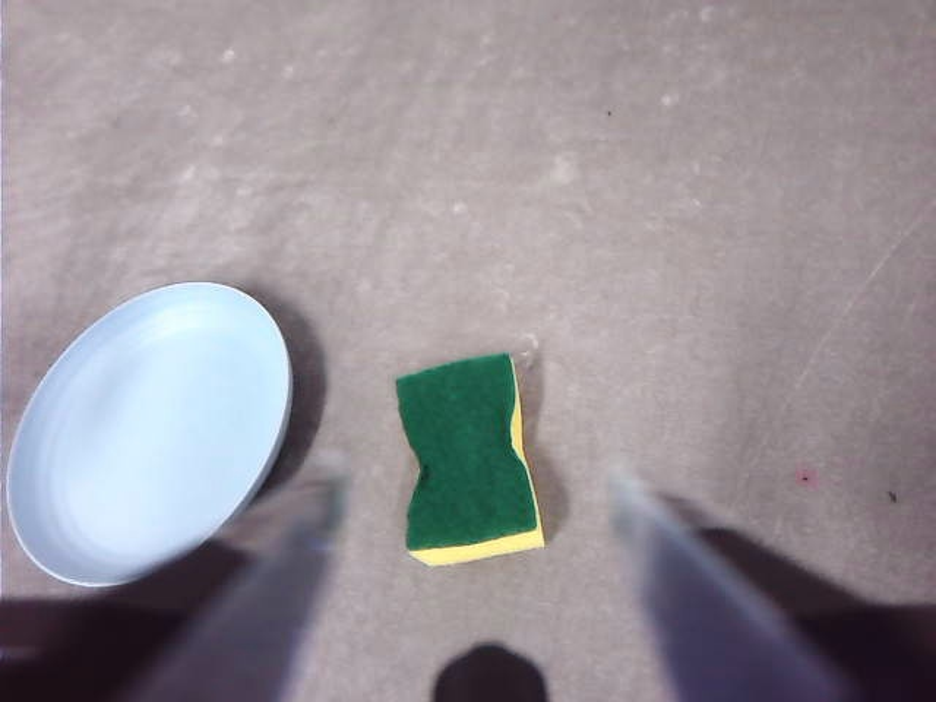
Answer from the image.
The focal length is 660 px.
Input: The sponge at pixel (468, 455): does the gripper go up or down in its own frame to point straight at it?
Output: Move the gripper down.
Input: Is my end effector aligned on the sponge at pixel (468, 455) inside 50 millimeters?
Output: no
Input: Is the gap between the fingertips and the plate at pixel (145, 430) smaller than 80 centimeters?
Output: yes
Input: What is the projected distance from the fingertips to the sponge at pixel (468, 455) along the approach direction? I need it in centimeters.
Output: The sponge at pixel (468, 455) is 18.5 centimeters ahead.
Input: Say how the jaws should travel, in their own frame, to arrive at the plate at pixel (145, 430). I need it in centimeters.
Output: Shift 22.2 centimeters left, 13.8 centimeters down and 27.7 centimeters forward.
